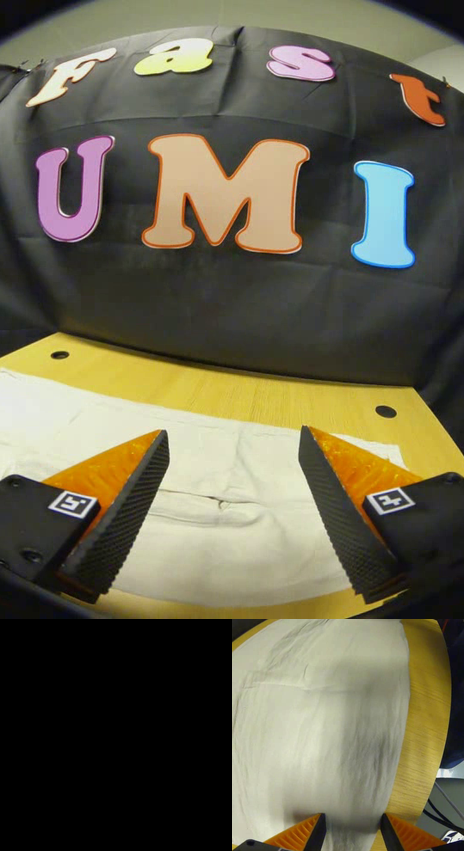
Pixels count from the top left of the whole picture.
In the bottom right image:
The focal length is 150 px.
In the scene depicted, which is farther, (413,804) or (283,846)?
(413,804)

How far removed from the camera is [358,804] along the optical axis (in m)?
0.125

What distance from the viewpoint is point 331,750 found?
0.133 m

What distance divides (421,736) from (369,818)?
10.7cm

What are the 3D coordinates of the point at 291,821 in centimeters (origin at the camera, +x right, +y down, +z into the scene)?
(-6.3, 10.3, 12.4)

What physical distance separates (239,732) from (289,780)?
9.3 cm

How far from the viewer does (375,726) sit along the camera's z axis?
13.6 centimetres

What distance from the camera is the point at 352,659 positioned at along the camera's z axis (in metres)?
0.155

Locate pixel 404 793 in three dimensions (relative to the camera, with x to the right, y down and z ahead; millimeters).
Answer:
(55, 63, 123)

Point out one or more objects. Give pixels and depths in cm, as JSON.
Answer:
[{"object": "desk", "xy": [426, 722], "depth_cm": 13.5}]

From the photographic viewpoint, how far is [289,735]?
13.7 centimetres

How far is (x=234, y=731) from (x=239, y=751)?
0.102 feet

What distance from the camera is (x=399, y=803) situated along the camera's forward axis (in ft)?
0.400

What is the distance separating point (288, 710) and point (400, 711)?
11.2 centimetres

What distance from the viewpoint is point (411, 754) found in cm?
13.0

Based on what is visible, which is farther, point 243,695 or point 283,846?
point 243,695

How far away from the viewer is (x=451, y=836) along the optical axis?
0.854ft

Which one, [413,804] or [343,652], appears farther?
[343,652]
